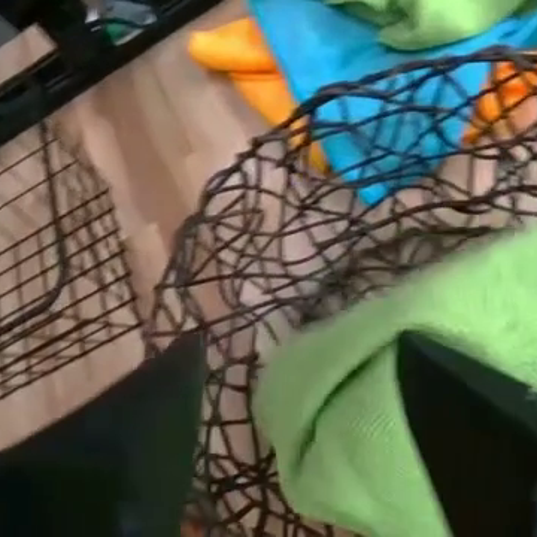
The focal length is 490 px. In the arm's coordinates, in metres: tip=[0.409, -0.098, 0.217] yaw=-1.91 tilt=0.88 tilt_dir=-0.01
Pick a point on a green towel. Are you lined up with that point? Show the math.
Green towel: pixel (422, 23)
Going straight down, the gripper lands at: (412, 450)
Offset right in the picture ≈ 0.051 m
Offset up in the picture ≈ 0.276 m
Picture right, in the arm's axes = (cos(yaw), sin(yaw)) = (cos(-1.91), sin(-1.91)) = (-0.333, -0.943)
Picture up, in the arm's axes = (-sin(yaw), cos(yaw)) = (0.943, -0.333)
Move = offset right × picture right + offset up × picture up = 0.051 × (-0.333, -0.943) + 0.276 × (0.943, -0.333) = (0.243, -0.140) m
Target = tip + move = (0.409, -0.098) + (0.243, -0.140) = (0.652, -0.238) m
Distance to move = √(0.243² + (-0.140)²) = 0.280 m
Lined up (within 0.02 m)? 0.280 ≥ 0.02, so no
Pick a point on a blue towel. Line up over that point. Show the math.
Blue towel: pixel (327, 46)
Going straight down, the gripper lands at: (412, 450)
Offset right in the picture ≈ -0.023 m
Offset up in the picture ≈ 0.314 m
Picture right, in the arm's axes = (cos(yaw), sin(yaw)) = (cos(-1.91), sin(-1.91)) = (-0.333, -0.943)
Picture up, in the arm's axes = (-sin(yaw), cos(yaw)) = (0.943, -0.333)
Move = offset right × picture right + offset up × picture up = -0.023 × (-0.333, -0.943) + 0.314 × (0.943, -0.333) = (0.304, -0.083) m
Target = tip + move = (0.409, -0.098) + (0.304, -0.083) = (0.713, -0.181) m
Distance to move = √(0.304² + (-0.083)²) = 0.315 m
Lined up before the move (within 0.02 m)? 0.315 ≥ 0.02, so no
